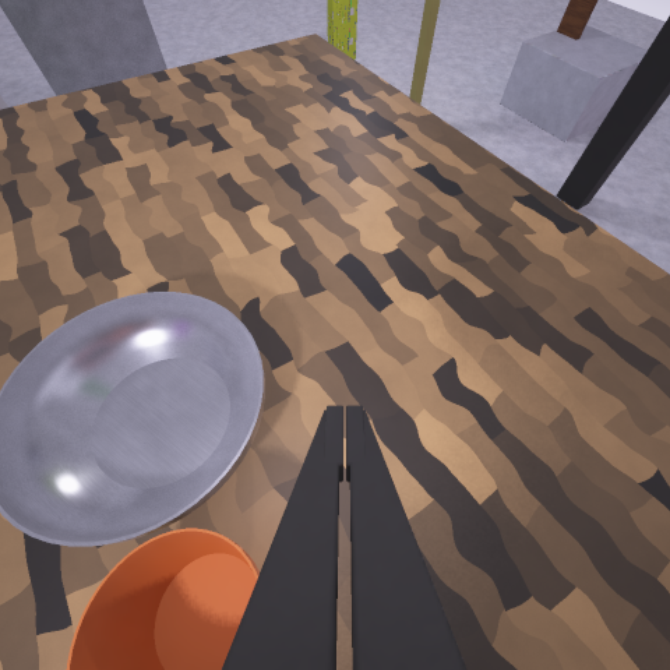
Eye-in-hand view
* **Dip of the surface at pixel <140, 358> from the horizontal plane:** 31 deg
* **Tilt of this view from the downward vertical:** 31 deg
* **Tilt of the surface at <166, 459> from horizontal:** 0 deg
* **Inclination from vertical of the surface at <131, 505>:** 54 deg
